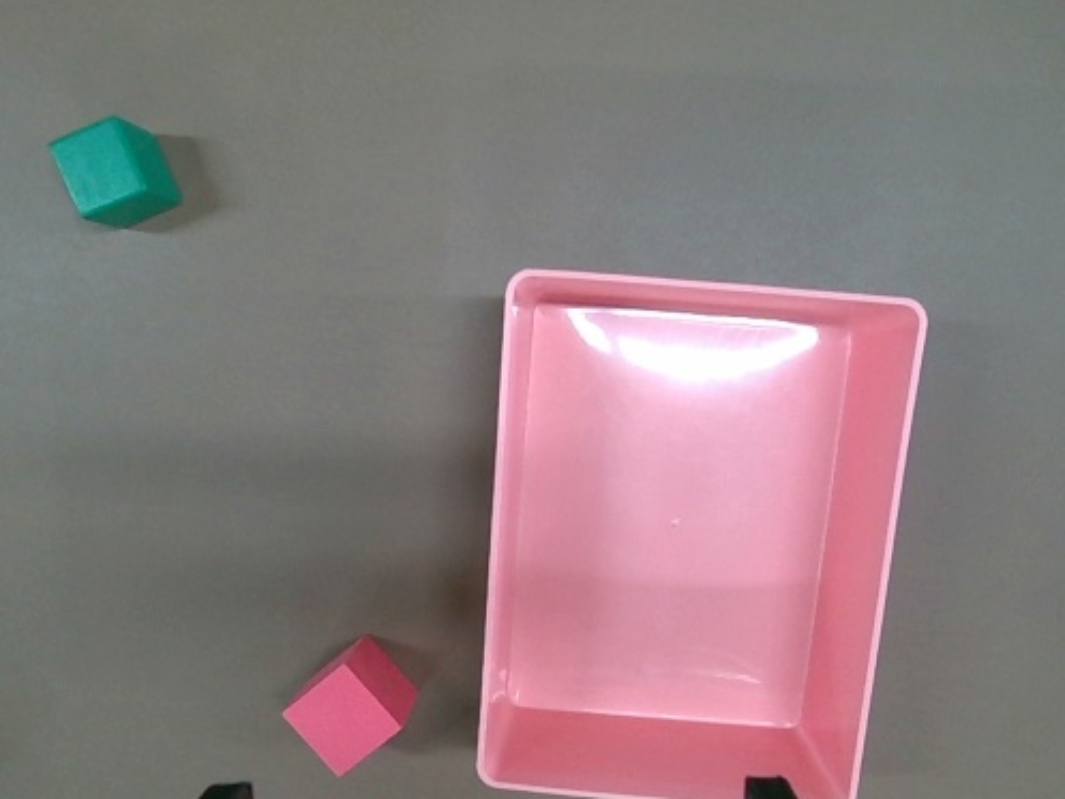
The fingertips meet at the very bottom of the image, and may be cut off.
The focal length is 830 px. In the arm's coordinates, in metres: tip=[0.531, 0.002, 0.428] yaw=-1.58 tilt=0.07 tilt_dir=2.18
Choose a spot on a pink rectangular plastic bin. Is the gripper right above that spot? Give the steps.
Pink rectangular plastic bin: pixel (706, 435)
Where the gripper would land: (569, 481)
Gap right in the picture ≈ 0.096 m
Gap up in the picture ≈ 0.031 m
Picture right, in the arm's axes = (cos(yaw), sin(yaw)) = (cos(-1.58), sin(-1.58)) = (-0.009, -1.000)
Picture up, in the arm's axes = (-sin(yaw), cos(yaw)) = (1.000, -0.009)
Move = gap right × picture right + gap up × picture up = 0.096 × (-0.009, -1.000) + 0.031 × (1.000, -0.009) = (0.030, -0.096) m
Goal = tip + move = (0.531, 0.002) + (0.030, -0.096) = (0.561, -0.094) m
Length of the move = √(0.030² + (-0.096)²) = 0.101 m
Lined up (within 0.02 m)? 0.101 ≥ 0.02, so no
